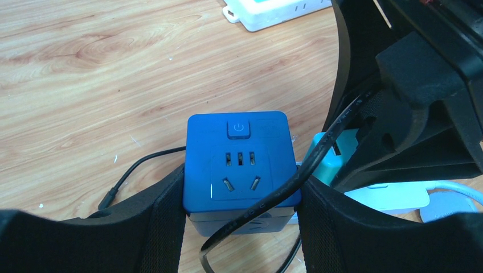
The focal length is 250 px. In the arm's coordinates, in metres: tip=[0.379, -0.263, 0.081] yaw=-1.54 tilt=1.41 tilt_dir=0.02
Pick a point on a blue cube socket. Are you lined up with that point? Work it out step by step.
Blue cube socket: at (240, 158)
Where the gripper would land if it went straight down: (244, 169)
Offset right in the image ≈ -0.003 m
Offset up in the image ≈ -0.003 m
Image right, in the arm's axes = (cos(yaw), sin(yaw)) = (cos(-1.54), sin(-1.54)) = (0.031, -1.000)
Image up, in the arm's axes = (-sin(yaw), cos(yaw)) = (1.000, 0.031)
Move = offset right * image right + offset up * image up = -0.003 * (0.031, -1.000) + (-0.003) * (1.000, 0.031) = (-0.003, 0.003) m
New position = tip + move = (0.379, -0.263) + (-0.003, 0.003) = (0.376, -0.260) m
Distance to move = sqrt((-0.003)^2 + 0.003^2) = 0.004 m
Lined up (within 0.02 m)? 0.004 < 0.02, so yes
